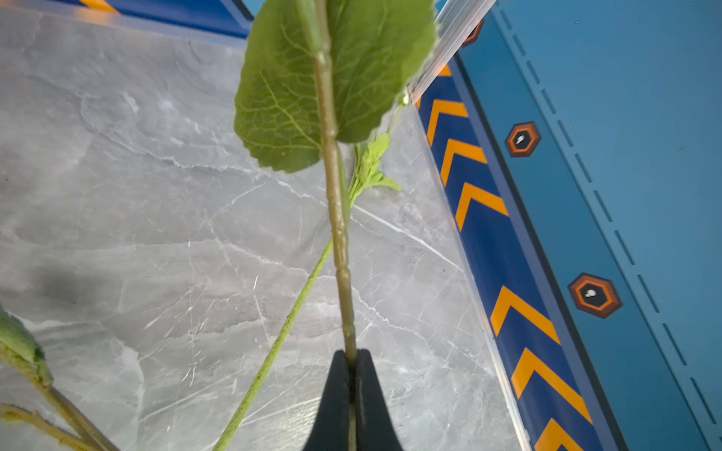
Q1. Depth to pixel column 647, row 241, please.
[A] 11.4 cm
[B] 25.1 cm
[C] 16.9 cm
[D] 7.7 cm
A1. [B]

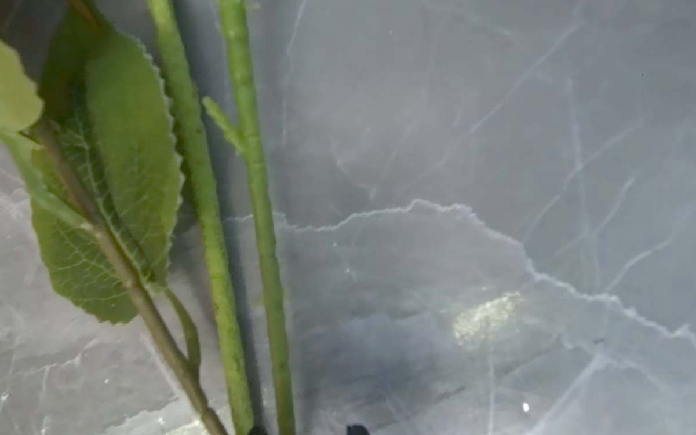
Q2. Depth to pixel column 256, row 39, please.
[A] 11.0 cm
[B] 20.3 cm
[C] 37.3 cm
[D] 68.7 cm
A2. [A]

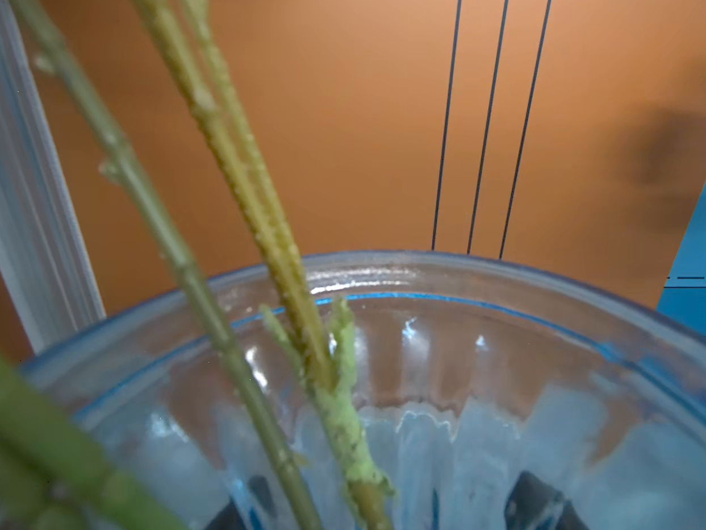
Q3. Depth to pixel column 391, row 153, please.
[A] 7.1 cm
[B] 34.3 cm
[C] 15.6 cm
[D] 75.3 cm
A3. [B]

